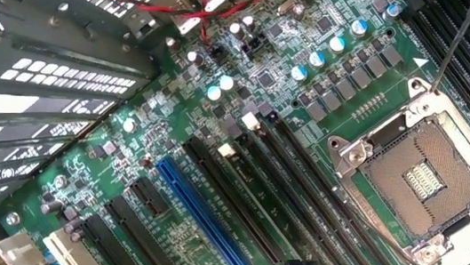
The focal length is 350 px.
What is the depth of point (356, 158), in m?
0.199
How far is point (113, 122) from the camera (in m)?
0.216
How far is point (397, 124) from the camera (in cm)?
20.0
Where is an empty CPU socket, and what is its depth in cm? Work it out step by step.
Position in the image: (424, 179)
Edge pixels: (395, 139), (454, 222)
Span in pixels = √((454 - 395)² + (222 - 139)²) = 102 px
Physical span ≈ 5.8 cm
Depth = focal length · physical span / span in pixels = 350 · 5.8 / 102 = 19.9 cm
